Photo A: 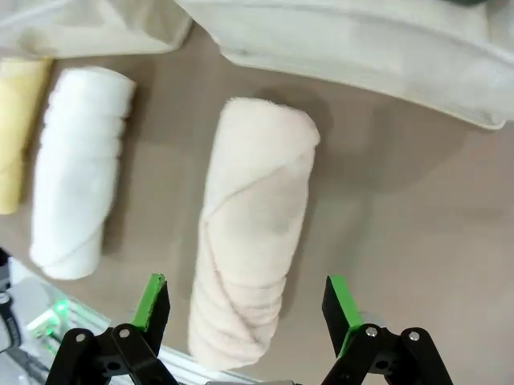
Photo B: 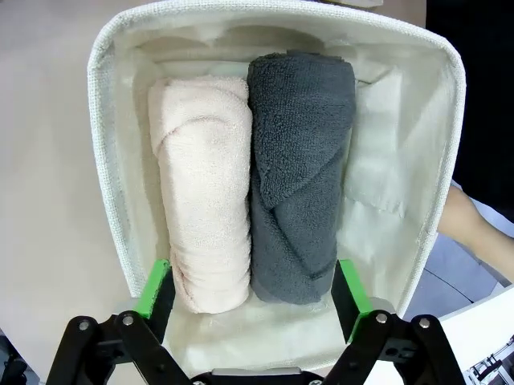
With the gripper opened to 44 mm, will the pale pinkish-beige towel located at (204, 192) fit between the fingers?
No.

